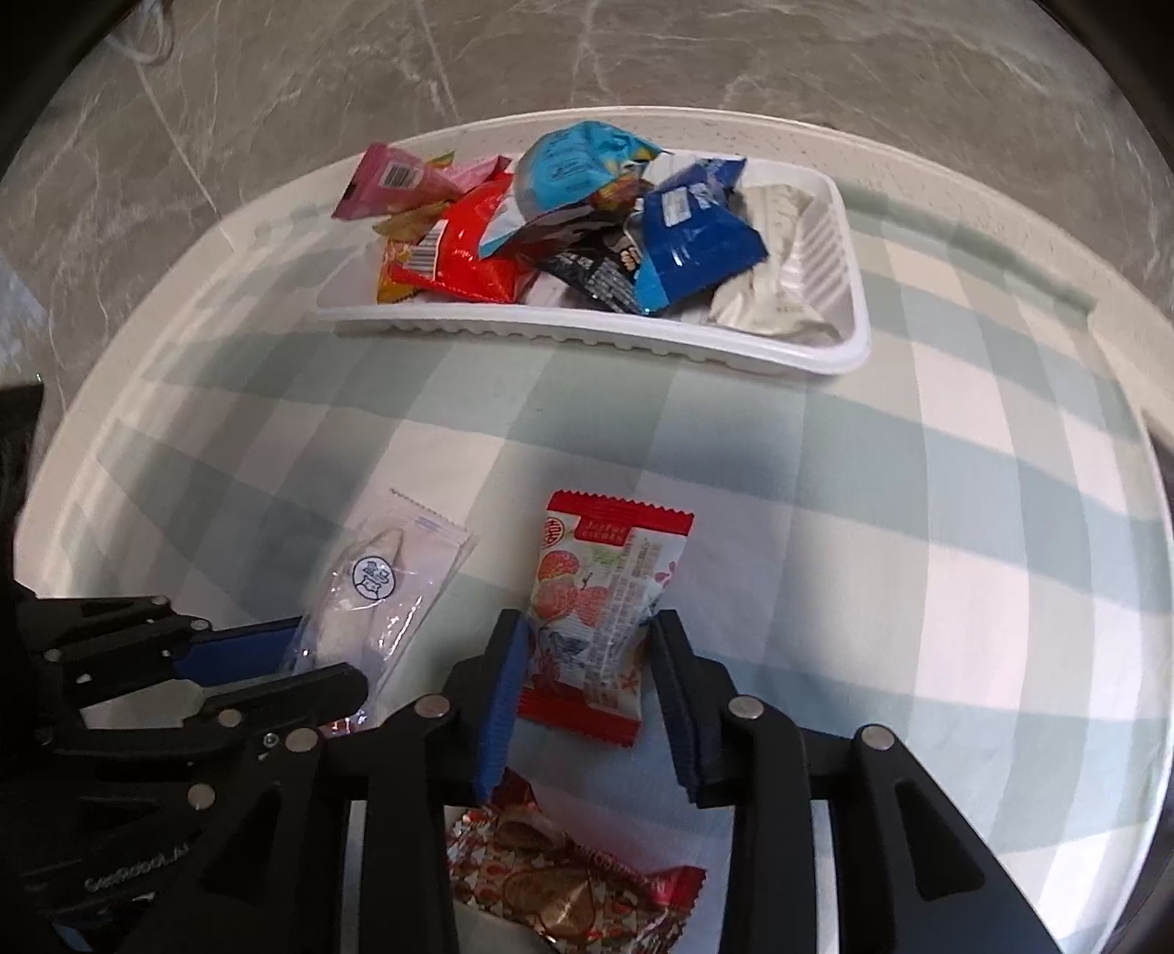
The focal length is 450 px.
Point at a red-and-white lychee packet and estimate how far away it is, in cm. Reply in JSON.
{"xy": [609, 558], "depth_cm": 12.5}
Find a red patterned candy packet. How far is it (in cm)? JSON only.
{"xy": [515, 866], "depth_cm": 9.2}
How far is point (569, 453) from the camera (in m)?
0.162
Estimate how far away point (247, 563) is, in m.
0.164
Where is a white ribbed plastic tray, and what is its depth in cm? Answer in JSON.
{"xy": [821, 273], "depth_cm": 16.9}
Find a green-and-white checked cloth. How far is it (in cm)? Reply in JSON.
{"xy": [927, 541], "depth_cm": 12.5}
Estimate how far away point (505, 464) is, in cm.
16.4
